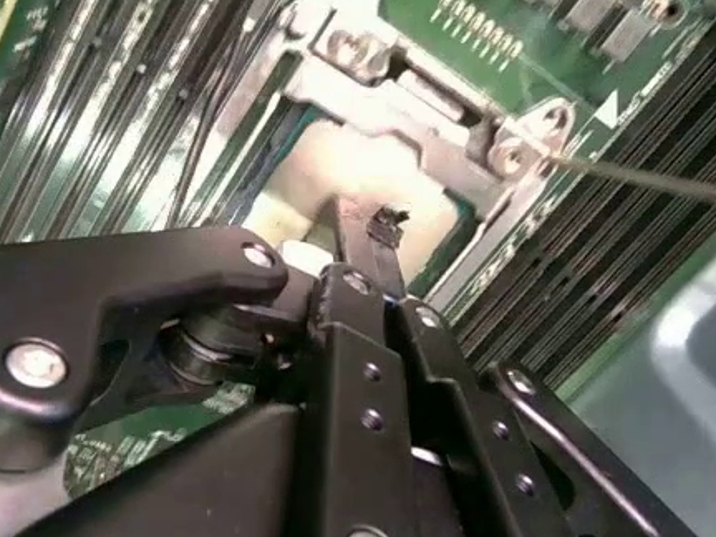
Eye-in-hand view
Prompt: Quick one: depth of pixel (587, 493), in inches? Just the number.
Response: 4.1

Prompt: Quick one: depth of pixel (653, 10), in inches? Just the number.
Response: 5.8

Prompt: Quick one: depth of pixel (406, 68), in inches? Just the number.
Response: 5.6

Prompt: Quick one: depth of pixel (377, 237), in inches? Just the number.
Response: 5.9

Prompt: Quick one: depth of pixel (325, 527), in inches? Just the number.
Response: 2.5

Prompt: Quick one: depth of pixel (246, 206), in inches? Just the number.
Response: 6.0

